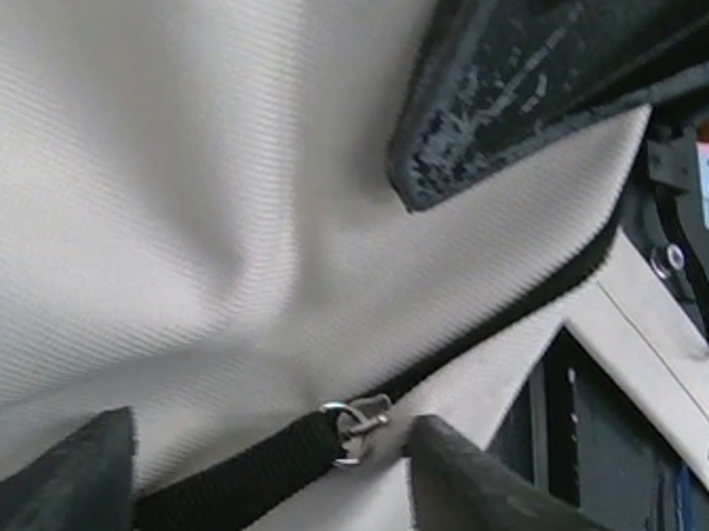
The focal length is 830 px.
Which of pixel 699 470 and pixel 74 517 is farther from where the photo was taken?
pixel 699 470

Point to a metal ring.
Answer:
(355, 424)

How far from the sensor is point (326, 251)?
146 mm

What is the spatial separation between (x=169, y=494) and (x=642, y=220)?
9.99 inches

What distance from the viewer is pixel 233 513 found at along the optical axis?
148mm

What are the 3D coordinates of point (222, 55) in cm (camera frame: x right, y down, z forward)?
(-1.9, -3.0, 11.9)

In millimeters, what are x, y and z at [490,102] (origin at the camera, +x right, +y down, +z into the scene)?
(20, -25, 130)

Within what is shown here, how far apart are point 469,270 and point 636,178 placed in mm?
217

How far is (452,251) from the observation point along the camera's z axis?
149 millimetres

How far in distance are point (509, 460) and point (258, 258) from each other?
19.3 cm

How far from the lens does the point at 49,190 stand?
0.123 metres

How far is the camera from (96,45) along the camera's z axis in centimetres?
12.0

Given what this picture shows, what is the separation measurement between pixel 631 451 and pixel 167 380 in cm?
23.6

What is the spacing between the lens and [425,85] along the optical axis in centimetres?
12.6

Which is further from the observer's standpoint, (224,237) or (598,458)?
(598,458)

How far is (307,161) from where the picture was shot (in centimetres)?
13.3

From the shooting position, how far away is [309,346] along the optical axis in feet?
0.496

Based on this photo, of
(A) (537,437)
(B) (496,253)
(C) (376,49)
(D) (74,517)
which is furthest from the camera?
(A) (537,437)
